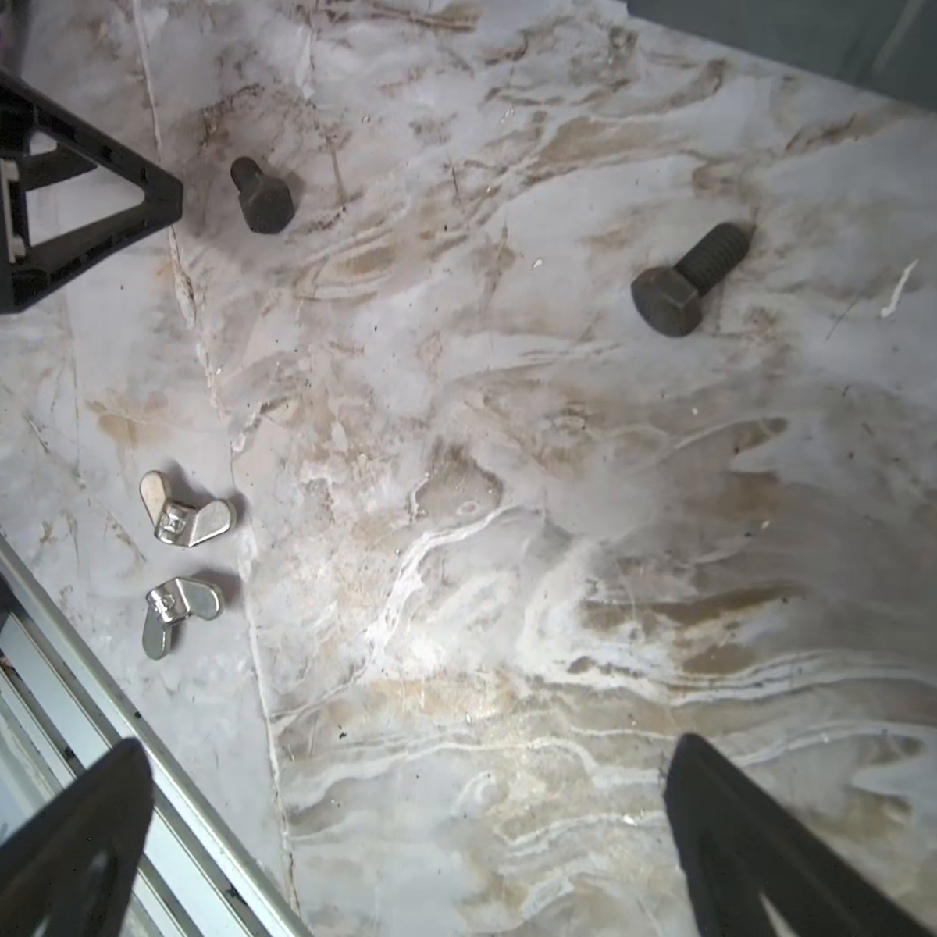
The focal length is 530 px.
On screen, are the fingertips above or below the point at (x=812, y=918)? above
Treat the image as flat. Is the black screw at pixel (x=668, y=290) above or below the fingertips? above
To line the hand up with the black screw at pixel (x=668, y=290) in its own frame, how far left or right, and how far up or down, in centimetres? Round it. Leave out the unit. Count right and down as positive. [8, -6]
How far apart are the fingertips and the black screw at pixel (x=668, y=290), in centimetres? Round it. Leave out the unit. 15
